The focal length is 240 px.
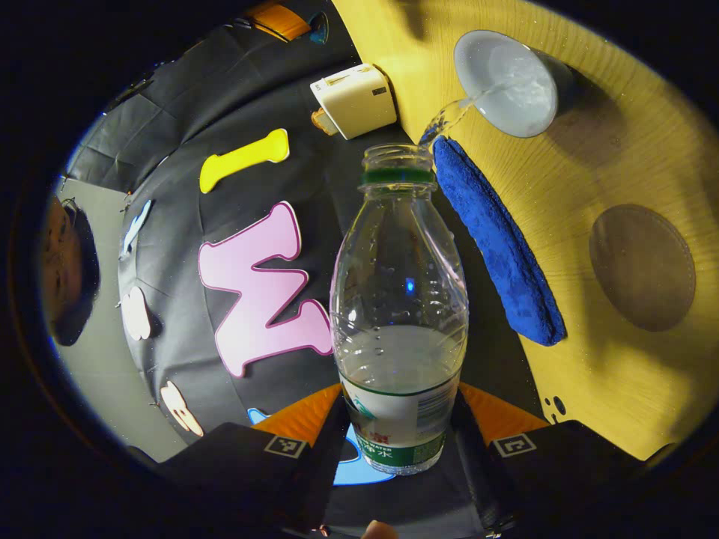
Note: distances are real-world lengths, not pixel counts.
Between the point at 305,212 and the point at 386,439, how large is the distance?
1.544 ft

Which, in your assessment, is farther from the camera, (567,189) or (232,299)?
(232,299)

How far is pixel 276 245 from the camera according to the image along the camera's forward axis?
0.473 m

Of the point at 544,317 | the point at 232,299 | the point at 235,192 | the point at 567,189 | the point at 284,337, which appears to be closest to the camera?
the point at 567,189

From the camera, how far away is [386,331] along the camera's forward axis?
8.0 cm

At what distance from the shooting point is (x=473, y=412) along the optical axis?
84 millimetres

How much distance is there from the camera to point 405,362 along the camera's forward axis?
0.260ft

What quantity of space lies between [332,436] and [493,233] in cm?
28.0

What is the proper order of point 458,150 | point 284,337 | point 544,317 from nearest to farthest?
point 544,317 < point 458,150 < point 284,337

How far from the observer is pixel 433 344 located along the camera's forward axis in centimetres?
8.0

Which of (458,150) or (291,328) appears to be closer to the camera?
(458,150)

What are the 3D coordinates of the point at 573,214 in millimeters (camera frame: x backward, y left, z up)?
(-106, -134, 42)

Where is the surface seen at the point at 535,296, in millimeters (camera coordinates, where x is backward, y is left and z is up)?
(-192, -172, -30)

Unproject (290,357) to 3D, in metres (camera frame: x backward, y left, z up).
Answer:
(-0.417, 0.135, -0.184)

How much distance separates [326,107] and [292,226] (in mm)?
287

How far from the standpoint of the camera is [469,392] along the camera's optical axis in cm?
10.6

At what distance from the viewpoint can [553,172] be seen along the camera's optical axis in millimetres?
106

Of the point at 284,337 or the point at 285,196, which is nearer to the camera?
the point at 284,337

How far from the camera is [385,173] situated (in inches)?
3.30

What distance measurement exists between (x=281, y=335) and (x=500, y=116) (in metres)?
0.465

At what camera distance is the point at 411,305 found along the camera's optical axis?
79 millimetres

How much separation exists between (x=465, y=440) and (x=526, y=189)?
0.659 feet

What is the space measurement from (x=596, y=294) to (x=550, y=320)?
0.295 ft
